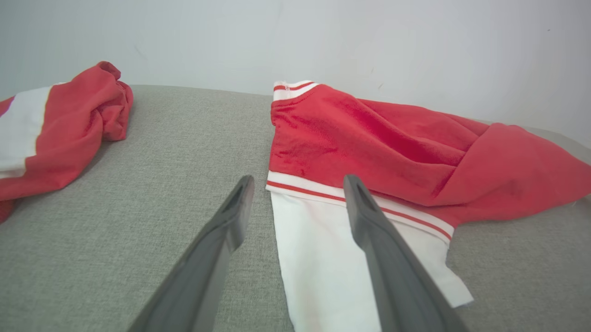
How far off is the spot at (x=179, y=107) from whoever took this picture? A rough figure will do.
0.32 meters

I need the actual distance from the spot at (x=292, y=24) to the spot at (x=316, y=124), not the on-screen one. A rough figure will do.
0.42 meters

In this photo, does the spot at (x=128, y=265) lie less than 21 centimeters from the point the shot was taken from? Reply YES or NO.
YES

